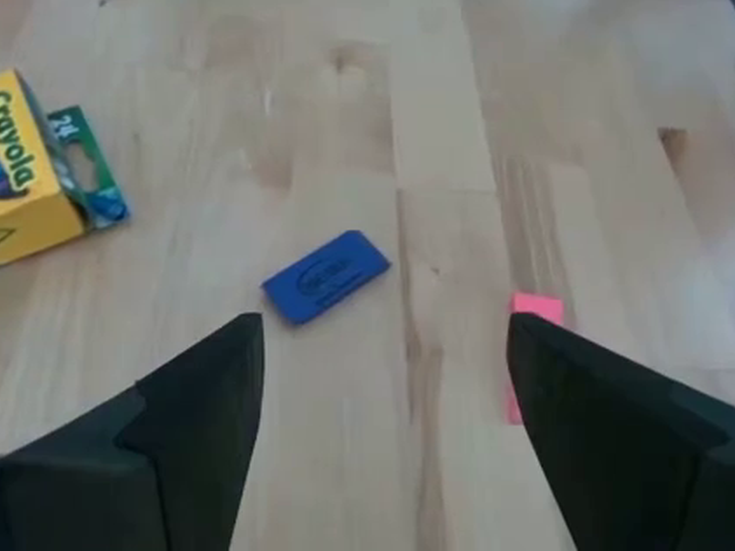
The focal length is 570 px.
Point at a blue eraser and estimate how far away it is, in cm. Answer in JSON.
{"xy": [327, 274], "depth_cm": 21.8}
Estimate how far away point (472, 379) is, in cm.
20.8
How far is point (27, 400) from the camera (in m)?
0.187
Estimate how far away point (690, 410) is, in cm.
6.7
